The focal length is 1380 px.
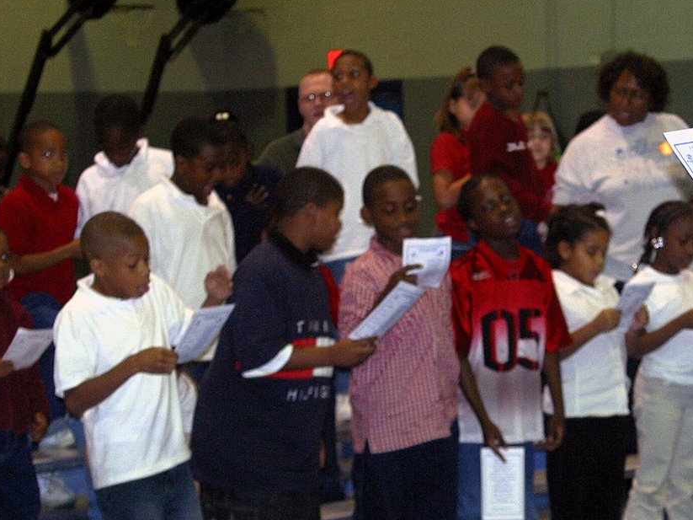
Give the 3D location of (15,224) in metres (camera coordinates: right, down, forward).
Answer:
(-1.43, -0.15, 6.09)

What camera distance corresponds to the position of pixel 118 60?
15079mm

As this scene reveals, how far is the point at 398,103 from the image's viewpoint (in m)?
14.3

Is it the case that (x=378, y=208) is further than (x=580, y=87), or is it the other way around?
(x=580, y=87)

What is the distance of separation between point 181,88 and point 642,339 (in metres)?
10.9

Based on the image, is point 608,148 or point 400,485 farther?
point 608,148

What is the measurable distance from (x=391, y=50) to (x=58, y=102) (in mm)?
3497

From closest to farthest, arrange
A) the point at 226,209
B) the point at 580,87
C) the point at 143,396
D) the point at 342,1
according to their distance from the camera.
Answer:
the point at 143,396, the point at 226,209, the point at 580,87, the point at 342,1

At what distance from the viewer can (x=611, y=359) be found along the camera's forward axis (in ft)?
17.2

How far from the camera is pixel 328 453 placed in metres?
5.68

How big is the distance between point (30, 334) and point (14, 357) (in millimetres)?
152

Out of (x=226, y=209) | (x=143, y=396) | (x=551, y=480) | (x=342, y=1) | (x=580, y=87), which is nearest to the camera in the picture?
(x=143, y=396)

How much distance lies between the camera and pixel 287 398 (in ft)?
14.3

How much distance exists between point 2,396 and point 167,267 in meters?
1.02

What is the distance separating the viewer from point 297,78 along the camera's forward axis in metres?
15.4

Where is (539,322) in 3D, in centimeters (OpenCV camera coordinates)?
(71, 23, 501)

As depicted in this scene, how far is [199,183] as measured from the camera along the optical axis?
565cm

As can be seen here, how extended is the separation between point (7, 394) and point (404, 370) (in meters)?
1.40

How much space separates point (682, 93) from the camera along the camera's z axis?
11.7 metres

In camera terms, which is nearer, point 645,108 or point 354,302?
point 354,302

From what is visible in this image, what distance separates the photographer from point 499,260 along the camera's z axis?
503cm

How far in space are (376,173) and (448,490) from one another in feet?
3.71

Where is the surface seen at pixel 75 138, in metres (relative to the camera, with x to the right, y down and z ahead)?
(-2.83, -1.27, 14.71)
